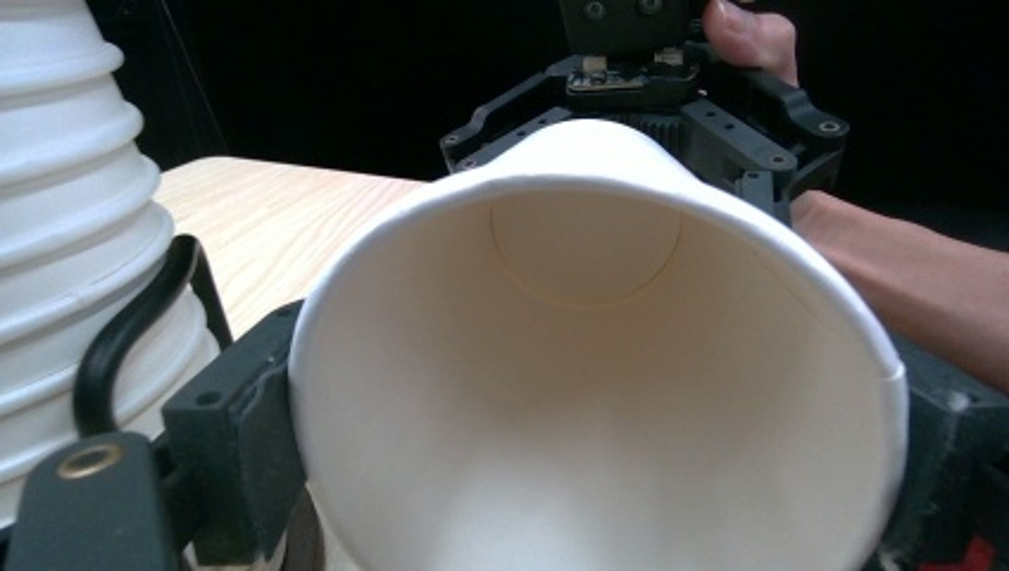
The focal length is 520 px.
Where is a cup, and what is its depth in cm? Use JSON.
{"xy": [598, 369], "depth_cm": 12.9}
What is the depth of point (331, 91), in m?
0.823
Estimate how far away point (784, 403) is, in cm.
8.2
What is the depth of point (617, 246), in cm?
14.4
